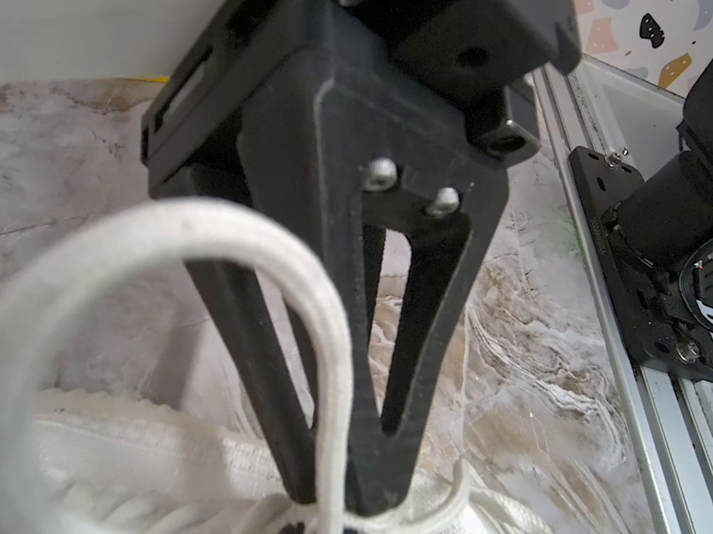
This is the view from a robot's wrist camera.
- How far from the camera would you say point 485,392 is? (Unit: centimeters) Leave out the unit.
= 23.8
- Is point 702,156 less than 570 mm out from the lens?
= yes
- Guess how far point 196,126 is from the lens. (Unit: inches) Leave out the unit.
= 3.7
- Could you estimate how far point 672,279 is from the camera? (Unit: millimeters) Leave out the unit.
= 342
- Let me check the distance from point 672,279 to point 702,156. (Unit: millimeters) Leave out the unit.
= 86
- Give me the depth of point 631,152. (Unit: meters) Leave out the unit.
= 0.479
